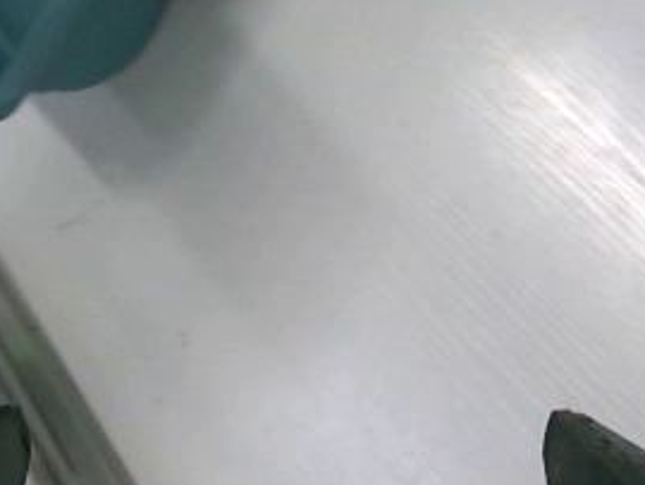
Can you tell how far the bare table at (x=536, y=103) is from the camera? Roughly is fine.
18 inches
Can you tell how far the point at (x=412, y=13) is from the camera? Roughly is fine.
19 inches
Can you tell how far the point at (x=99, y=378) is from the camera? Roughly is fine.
23 inches
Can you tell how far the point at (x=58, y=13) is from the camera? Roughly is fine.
20 inches
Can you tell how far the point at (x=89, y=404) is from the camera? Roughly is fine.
23 inches
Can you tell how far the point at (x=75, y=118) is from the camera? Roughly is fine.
25 inches
